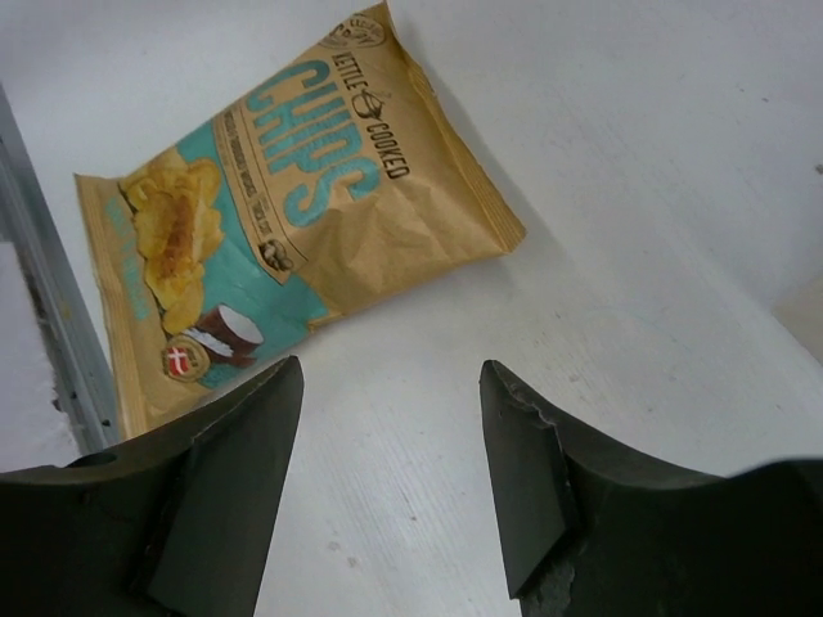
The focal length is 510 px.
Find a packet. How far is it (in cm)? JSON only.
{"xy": [329, 192], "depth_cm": 26.0}
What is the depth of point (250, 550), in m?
0.105
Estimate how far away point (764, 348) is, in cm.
29.2
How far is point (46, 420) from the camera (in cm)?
37.8
